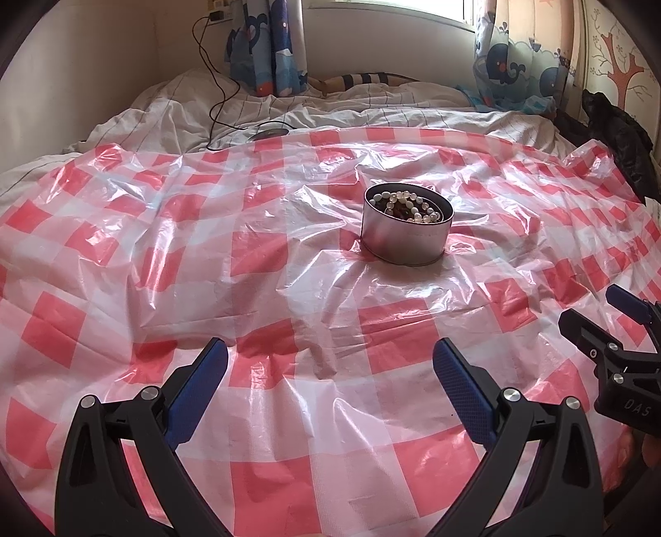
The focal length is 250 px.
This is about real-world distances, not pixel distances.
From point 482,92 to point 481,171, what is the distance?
647 mm

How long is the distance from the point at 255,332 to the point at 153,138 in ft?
1.84

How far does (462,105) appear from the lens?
2.341ft

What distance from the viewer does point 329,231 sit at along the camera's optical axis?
10.32 inches

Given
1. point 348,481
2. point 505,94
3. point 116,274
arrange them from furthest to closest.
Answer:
point 505,94
point 116,274
point 348,481

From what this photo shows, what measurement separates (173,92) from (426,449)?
868 millimetres

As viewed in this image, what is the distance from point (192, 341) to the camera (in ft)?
0.62

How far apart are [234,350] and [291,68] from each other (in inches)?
33.01

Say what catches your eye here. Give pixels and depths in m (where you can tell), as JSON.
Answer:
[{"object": "black charger cable", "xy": [224, 100]}, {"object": "red-and-white checked plastic sheet", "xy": [207, 256], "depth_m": 0.227}, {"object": "round silver tin", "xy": [407, 240], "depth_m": 0.229}, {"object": "rumpled striped duvet", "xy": [372, 108], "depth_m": 0.643}]

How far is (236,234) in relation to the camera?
24.6cm

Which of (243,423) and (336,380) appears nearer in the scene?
(243,423)

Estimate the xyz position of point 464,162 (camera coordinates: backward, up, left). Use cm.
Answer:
(-40.9, 20.6, -26.2)

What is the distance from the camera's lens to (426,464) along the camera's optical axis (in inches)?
4.51

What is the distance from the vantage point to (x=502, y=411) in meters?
0.06

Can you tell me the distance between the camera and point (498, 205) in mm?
308

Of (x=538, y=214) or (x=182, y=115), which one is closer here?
(x=538, y=214)

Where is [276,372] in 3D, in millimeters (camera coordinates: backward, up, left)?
(-167, -73, 37)

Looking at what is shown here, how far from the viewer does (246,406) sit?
0.482 ft
